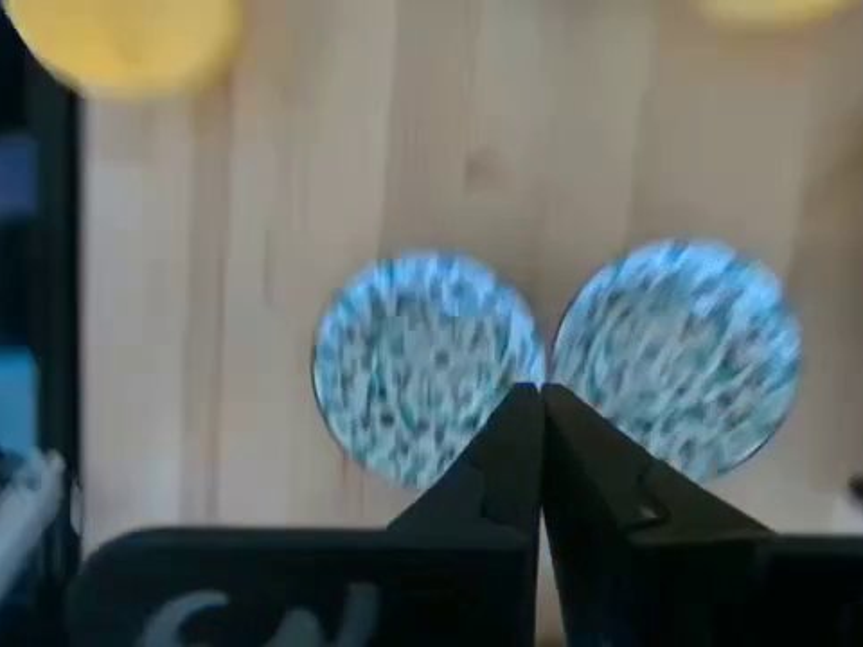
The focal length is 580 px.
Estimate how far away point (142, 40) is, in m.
0.349
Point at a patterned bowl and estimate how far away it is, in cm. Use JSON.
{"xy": [676, 340], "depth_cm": 33.1}
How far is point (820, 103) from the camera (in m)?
0.315
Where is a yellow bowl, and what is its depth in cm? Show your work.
Pixel: (130, 47)
Edges: (31, 49), (232, 49)
Size in the image = 232 - 31 = 201 px
True size ≈ 11.2 cm
Distance = focal length · true size / size in the image = 580 · 11.2 / 201 = 32.3 cm
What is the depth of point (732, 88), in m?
0.320
